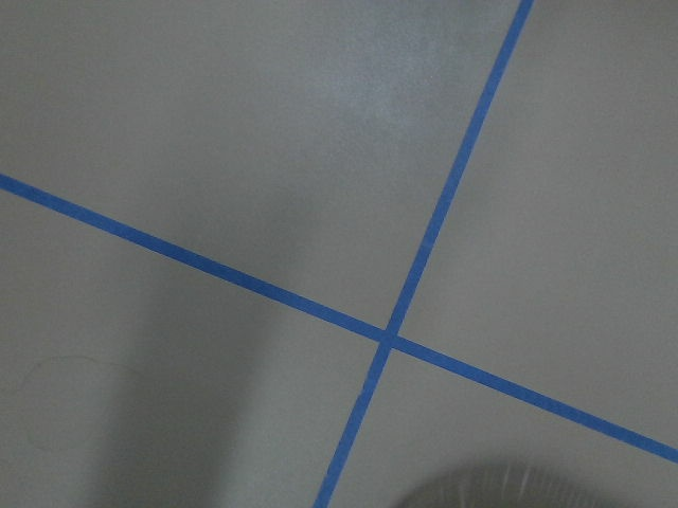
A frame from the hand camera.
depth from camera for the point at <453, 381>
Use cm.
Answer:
37 cm
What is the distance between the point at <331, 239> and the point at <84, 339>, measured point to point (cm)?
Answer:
19 cm
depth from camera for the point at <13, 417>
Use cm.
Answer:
34 cm
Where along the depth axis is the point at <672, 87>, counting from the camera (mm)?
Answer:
409 mm
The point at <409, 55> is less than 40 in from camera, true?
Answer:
Yes
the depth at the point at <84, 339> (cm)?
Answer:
35 cm
